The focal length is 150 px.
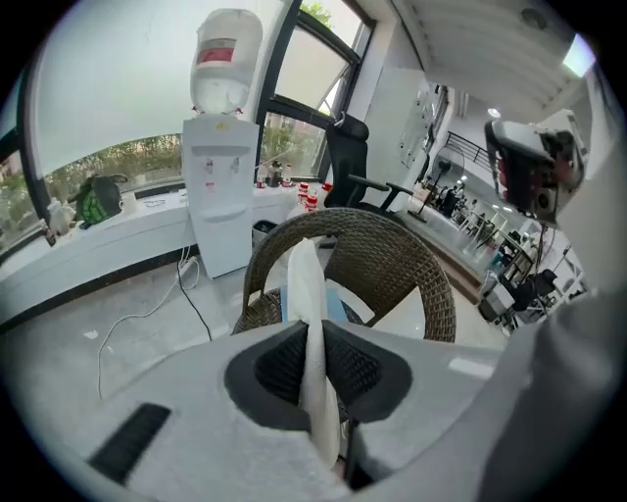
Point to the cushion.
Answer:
(306, 284)

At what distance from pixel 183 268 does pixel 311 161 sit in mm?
1625

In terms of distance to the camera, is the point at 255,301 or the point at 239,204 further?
the point at 239,204

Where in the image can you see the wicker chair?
(393,254)

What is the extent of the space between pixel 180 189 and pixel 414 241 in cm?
137.3

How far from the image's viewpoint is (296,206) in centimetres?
94.2

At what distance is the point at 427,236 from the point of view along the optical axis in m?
1.917

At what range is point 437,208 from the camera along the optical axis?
3.944m

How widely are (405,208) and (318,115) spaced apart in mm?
2436

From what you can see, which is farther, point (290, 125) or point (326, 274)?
point (290, 125)

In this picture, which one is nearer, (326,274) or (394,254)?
(394,254)

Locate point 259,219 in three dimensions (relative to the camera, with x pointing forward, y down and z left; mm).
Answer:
(1142, -229, 444)

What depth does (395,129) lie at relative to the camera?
105.1 cm

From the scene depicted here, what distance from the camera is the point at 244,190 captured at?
0.642 m

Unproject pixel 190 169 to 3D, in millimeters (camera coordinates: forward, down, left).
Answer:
(423, -297, 468)

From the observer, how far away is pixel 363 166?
1.186m

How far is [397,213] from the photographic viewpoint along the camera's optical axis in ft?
7.618

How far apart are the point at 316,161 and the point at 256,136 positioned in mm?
1291

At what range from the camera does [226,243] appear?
74.5cm
